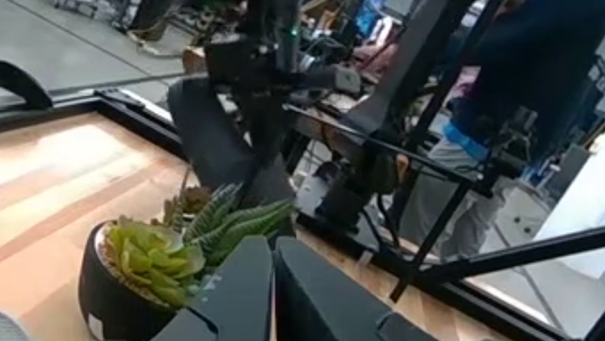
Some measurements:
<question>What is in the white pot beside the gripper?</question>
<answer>The pot is black; it holds succulents.</answer>
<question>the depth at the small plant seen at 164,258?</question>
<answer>0.350 metres</answer>
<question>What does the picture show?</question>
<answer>A robot gripper's dark fingers are in front of a black pot of succulents on a wooden table, with robotic equipment and a person in a cluttered room behind.</answer>
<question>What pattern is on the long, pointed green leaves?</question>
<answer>Light stripes or bands</answer>
